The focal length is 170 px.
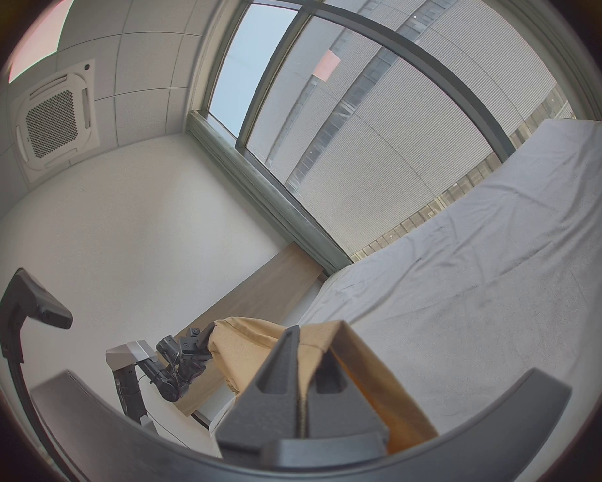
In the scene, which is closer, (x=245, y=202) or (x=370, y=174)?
(x=370, y=174)

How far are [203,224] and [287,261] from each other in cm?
79.7

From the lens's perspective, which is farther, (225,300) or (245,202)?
(245,202)

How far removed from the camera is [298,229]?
146.3cm

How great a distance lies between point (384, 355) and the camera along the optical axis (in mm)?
392

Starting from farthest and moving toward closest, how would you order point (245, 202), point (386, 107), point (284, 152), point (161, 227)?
1. point (245, 202)
2. point (284, 152)
3. point (161, 227)
4. point (386, 107)

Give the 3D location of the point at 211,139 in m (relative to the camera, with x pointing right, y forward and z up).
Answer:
(-0.968, 1.516, 1.089)

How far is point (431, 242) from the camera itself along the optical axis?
65.9cm

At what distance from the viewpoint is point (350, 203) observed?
1.298 metres

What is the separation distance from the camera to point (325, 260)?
149.6 cm

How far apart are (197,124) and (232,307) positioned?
201.8cm

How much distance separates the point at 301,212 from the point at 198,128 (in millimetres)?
1605

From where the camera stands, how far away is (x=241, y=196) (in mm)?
1674

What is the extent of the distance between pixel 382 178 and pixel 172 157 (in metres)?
2.089

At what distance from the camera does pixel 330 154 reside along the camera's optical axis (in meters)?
1.207

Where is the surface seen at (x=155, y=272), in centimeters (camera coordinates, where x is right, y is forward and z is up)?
(-100.9, 94.0, -21.9)

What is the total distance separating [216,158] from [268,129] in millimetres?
680

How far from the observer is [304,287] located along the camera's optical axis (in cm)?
137.1

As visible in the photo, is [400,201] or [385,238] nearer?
[400,201]

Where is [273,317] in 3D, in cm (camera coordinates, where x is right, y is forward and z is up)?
(-19.1, 112.7, -54.0)

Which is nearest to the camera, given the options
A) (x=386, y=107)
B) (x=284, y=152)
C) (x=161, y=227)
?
(x=386, y=107)

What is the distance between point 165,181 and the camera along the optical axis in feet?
4.291

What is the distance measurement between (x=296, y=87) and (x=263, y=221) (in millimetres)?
1238
